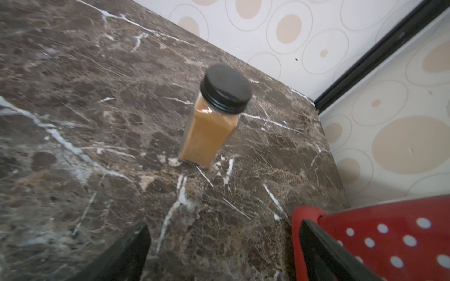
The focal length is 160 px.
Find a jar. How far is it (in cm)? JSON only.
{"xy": [224, 97], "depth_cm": 11.5}
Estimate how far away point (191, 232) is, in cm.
15.6
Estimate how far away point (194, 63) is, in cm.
30.9
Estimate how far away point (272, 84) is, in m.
0.403
